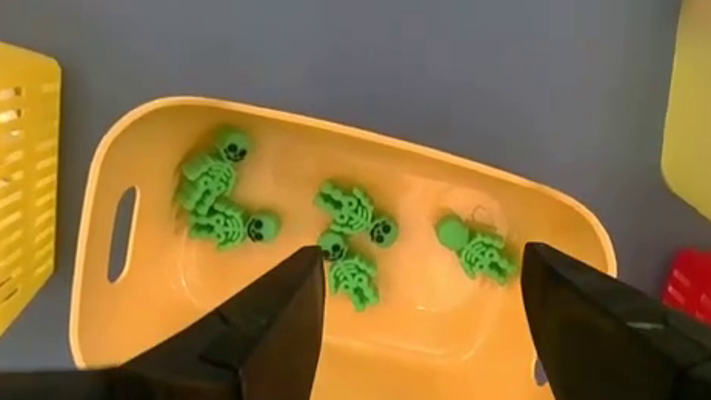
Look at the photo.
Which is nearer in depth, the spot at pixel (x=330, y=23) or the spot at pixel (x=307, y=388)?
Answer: The spot at pixel (x=307, y=388).
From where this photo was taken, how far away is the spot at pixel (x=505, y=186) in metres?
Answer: 0.174 metres.
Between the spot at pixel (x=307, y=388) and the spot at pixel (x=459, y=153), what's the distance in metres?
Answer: 0.124 metres.
